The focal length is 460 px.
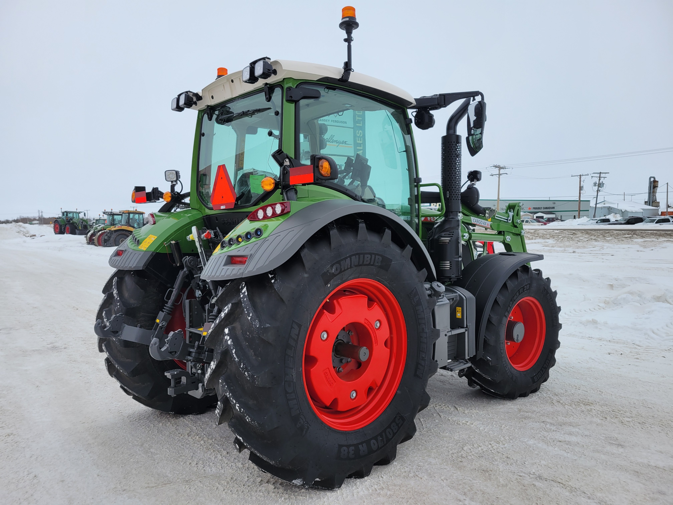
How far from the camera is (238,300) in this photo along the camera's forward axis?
88.3 inches

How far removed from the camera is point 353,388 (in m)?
2.65

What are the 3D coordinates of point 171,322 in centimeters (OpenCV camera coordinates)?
(-122, 52, 337)

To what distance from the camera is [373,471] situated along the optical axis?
258 cm

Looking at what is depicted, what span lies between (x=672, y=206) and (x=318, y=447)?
91.5m

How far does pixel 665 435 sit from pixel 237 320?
112 inches

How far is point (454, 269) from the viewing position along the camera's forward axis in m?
3.72

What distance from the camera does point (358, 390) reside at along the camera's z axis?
267 cm

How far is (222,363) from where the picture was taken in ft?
7.18

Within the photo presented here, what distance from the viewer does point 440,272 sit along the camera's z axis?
12.3ft

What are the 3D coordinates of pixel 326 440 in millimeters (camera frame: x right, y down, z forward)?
(-52, 965, 2354)

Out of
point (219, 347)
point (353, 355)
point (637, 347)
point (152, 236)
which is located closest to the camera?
point (219, 347)

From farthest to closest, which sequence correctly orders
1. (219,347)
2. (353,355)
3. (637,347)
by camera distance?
(637,347), (353,355), (219,347)

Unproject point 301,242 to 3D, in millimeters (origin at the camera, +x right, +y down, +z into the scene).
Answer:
(-170, -49, 2230)

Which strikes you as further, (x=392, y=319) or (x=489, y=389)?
(x=489, y=389)

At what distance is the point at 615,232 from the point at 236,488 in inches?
1060

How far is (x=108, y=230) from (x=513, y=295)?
78.9 feet

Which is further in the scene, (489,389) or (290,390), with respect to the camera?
(489,389)

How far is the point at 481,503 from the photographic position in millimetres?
2229

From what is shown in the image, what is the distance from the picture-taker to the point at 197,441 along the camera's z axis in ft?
9.82

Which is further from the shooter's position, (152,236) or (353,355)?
(152,236)

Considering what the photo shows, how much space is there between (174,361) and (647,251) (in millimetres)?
17566

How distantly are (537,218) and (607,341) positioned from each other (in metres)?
56.9
